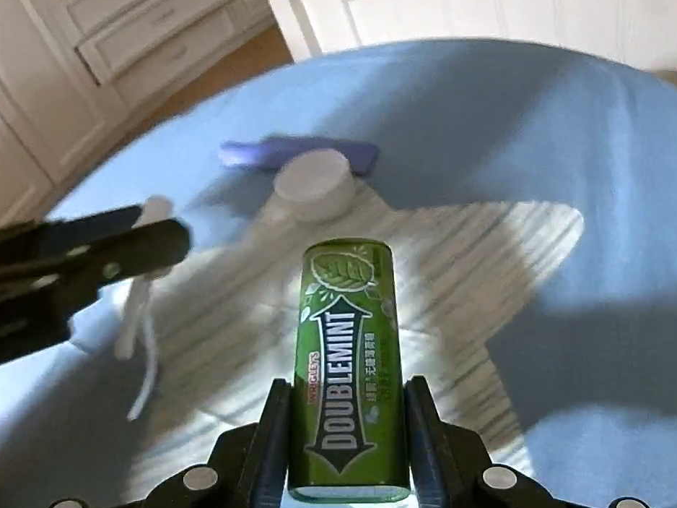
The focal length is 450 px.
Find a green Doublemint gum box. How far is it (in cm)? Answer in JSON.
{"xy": [348, 376], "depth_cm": 11.2}
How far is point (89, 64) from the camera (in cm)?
162.9
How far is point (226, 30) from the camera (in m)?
2.10
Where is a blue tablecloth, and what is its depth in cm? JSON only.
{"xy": [663, 312], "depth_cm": 12.9}
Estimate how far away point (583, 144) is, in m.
0.19
